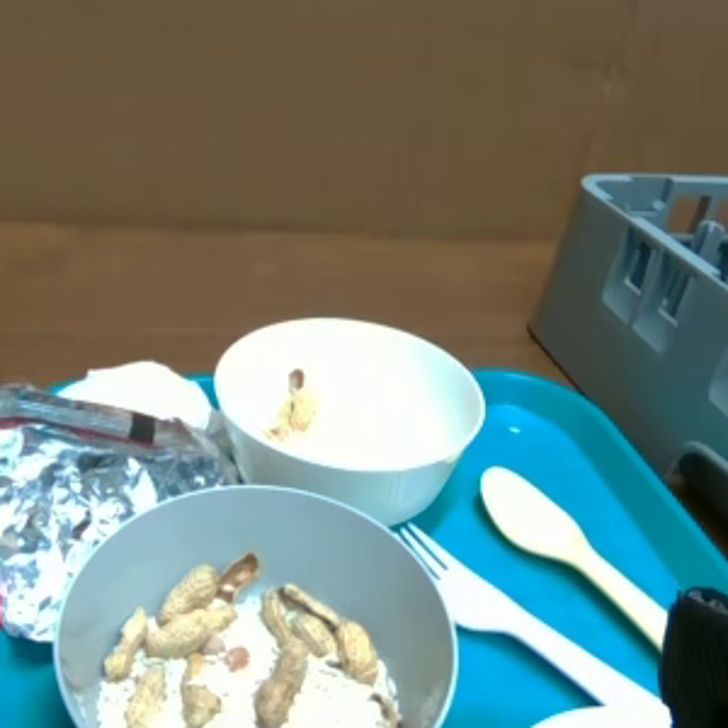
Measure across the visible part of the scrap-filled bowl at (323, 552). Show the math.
True size ≈ 12.1 cm
Opposite edges: (56, 631), (452, 627)
Apparent size = √((452 - 56)² + (631 - 627)²) = 396 px
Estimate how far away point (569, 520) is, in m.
0.34
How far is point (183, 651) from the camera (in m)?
0.26
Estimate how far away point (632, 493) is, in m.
0.37
